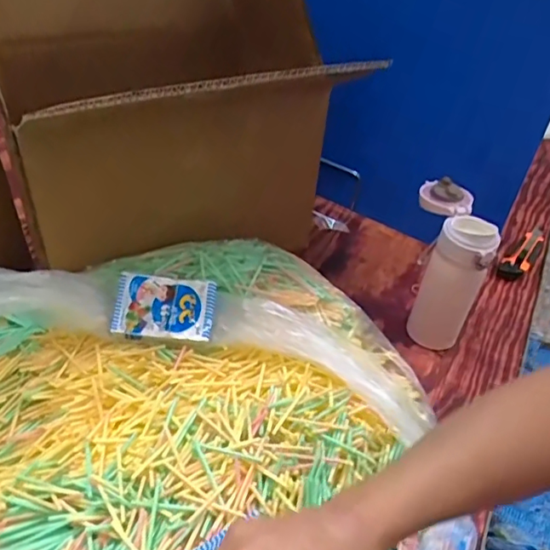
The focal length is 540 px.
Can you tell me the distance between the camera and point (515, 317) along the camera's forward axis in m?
0.79

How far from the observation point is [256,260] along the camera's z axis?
0.67 metres

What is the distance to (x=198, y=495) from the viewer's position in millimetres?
458

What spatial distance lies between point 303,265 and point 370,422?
22.5 cm

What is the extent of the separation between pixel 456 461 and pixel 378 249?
0.59 metres

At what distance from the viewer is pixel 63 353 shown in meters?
0.59

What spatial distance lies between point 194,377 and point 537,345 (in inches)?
26.09

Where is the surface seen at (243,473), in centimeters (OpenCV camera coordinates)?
(-2.8, 17.5, 47.4)

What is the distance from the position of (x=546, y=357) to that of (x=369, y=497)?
722 mm

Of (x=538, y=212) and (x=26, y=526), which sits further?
(x=538, y=212)

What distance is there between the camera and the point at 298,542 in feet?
0.99

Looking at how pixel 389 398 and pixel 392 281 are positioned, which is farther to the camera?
pixel 392 281

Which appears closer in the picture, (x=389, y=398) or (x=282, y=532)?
(x=282, y=532)

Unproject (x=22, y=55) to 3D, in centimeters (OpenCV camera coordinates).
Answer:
(-32.8, -28.5, 70.1)

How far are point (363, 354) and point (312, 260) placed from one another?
0.32m

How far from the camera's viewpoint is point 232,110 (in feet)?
2.07

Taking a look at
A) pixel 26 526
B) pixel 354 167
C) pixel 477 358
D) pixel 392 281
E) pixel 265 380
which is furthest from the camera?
pixel 354 167

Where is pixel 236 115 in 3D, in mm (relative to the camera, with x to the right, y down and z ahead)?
(-46, -188, 635)

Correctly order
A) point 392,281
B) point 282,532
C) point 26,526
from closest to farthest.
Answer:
1. point 282,532
2. point 26,526
3. point 392,281

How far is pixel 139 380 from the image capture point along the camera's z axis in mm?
564

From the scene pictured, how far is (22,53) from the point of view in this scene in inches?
27.57

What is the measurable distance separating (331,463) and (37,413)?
30.6cm

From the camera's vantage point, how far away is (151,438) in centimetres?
51.4
